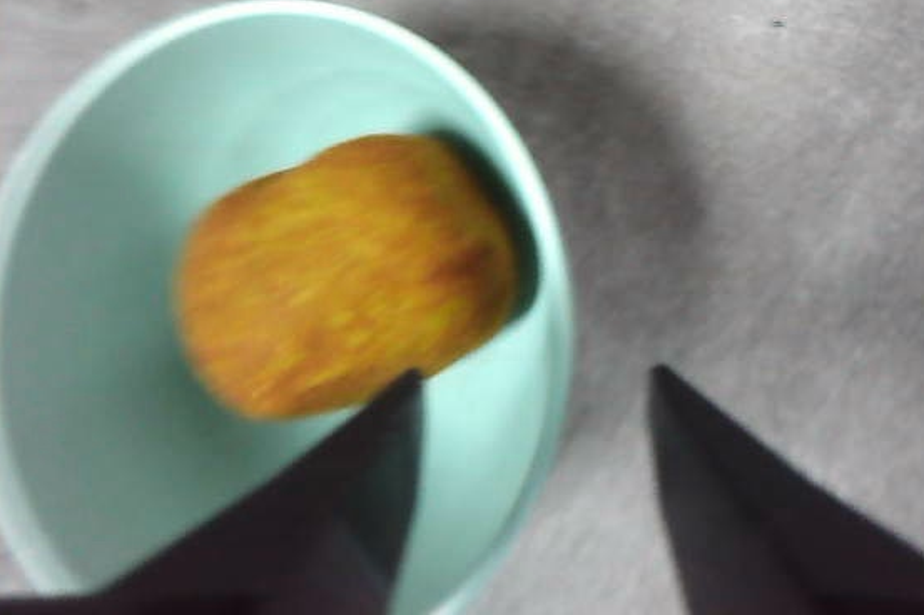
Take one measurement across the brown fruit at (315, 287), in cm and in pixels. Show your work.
Real size ~ 7.1 cm
Edges: (183, 340), (506, 211)
Size in pixels = sqrt((506 - 183)**2 + (340 - 211)**2) = 348 px
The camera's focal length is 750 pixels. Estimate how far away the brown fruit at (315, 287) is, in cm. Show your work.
Distance from the camera = focal length * real size / size in pixels = 750 * 7.1 / 348 = 15.3 cm
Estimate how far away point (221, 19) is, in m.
0.142
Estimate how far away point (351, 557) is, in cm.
8.8
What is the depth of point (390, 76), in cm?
15.4
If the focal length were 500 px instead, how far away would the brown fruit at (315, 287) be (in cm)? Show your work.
Distance from the camera = focal length * real size / size in pixels = 500 * 7.1 / 348 = 10.2 cm
